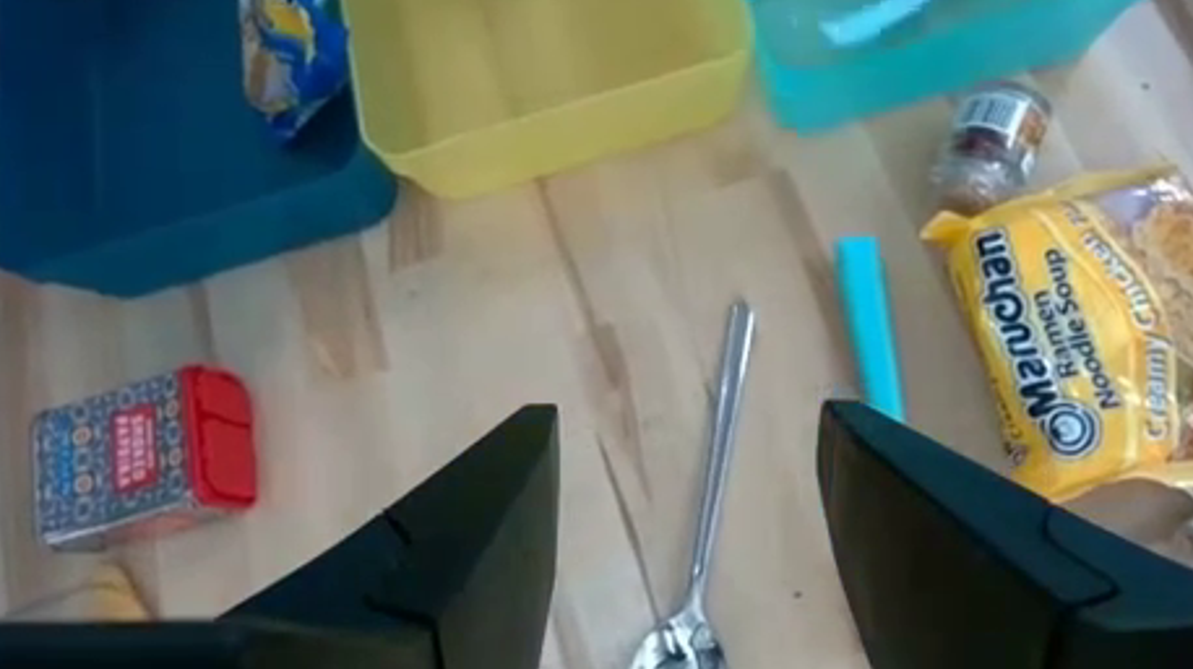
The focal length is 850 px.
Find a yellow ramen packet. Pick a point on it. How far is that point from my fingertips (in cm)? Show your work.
Where the fingertips would meet: pixel (708, 447), depth ~ 10.9 cm
Yellow ramen packet: pixel (1126, 339), depth ~ 34.0 cm
Forward = object depth - fingertip depth = 34.0 - 10.9 = 23.1 cm
Right of the fingertips ~ 19.1 cm
Down from the fingertips ~ -0.4 cm
Straight-line distance = sqrt(forward**2 + right**2 + down**2) = sqrt(23.1**2 + 19.1**2 + (-0.4)**2) = 30.0 cm
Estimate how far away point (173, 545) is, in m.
0.405
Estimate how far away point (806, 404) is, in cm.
38.8
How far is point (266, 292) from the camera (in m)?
0.442
